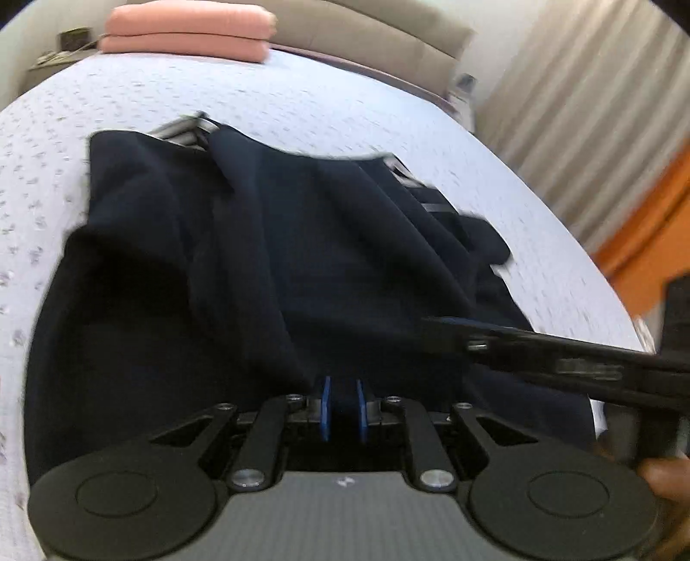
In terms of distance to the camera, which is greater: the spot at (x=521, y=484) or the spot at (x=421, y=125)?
Of the two, the spot at (x=521, y=484) and the spot at (x=421, y=125), the farther is the spot at (x=421, y=125).
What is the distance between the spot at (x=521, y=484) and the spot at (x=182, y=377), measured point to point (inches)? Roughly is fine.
The segment joining the spot at (x=521, y=484) and the spot at (x=182, y=377) has a length of 7 inches.
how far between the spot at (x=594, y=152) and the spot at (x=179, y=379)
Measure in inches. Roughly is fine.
The Euclidean distance from the spot at (x=594, y=152) to the spot at (x=179, y=379) measures 76 inches.
